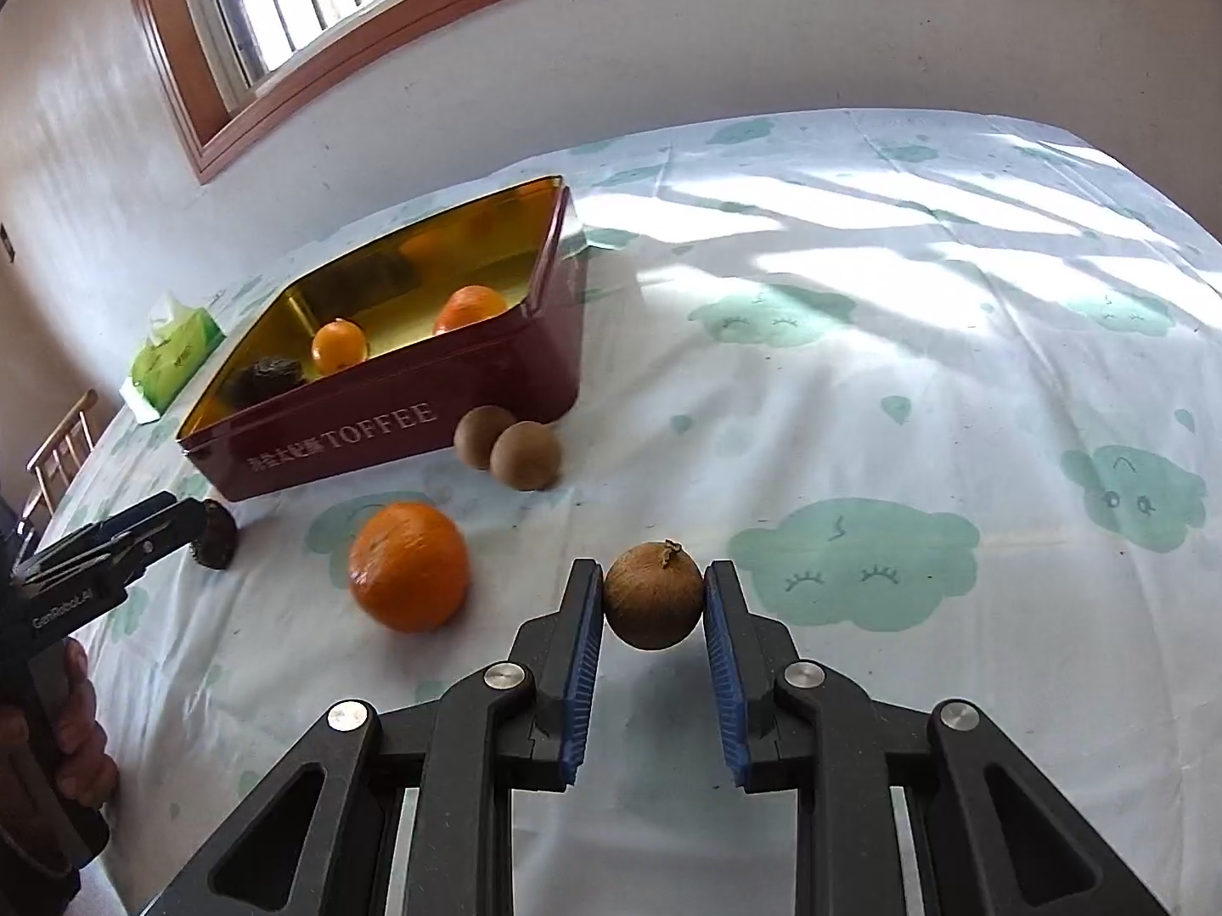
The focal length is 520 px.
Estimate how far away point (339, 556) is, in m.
0.182
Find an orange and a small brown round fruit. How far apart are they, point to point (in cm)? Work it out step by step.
Orange: pixel (407, 561), depth: about 13.7 cm
Small brown round fruit: pixel (652, 587), depth: about 11.0 cm
Offset across the image: about 7.1 cm
Depth offset = 13.7 - 11.0 = 2.7 cm
Straight-line distance = sqrt(offset across the image^2 + depth offset^2) = sqrt(7.1^2 + 2.7^2) = 7.6 cm
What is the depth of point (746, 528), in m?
0.152
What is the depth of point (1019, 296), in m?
0.194
